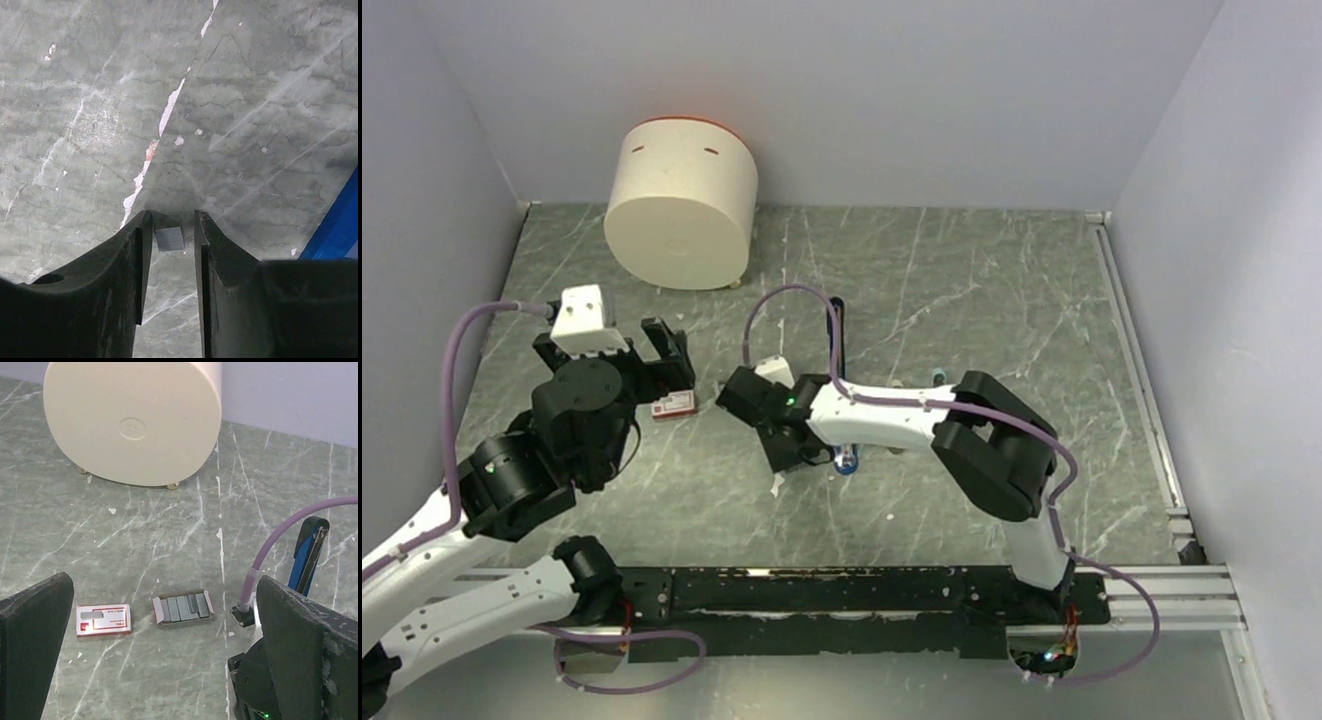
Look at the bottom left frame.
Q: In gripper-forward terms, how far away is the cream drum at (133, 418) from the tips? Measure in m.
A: Roughly 0.300 meters.
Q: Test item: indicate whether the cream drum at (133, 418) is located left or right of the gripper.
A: I'd say left.
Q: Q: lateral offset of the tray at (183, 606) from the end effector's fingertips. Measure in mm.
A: Probably 15 millimeters right.
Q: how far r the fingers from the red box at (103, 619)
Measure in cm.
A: Distance is 28.8 centimeters.
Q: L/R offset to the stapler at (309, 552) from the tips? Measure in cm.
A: About 17.7 centimeters right, I think.
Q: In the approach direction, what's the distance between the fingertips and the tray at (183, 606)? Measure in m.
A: About 0.136 meters, forward only.
